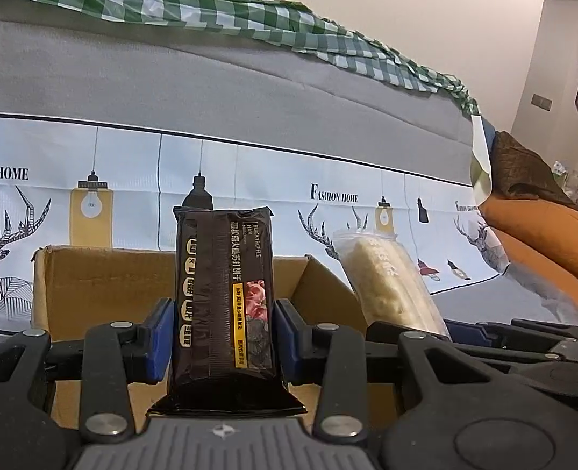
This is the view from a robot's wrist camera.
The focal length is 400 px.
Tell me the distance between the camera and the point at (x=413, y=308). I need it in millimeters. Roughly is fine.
229 mm
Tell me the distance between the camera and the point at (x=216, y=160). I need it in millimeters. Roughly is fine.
621 mm
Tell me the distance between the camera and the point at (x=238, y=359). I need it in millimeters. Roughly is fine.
118 mm
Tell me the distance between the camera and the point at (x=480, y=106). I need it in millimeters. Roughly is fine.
1476 mm
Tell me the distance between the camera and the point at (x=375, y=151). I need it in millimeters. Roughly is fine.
878 mm
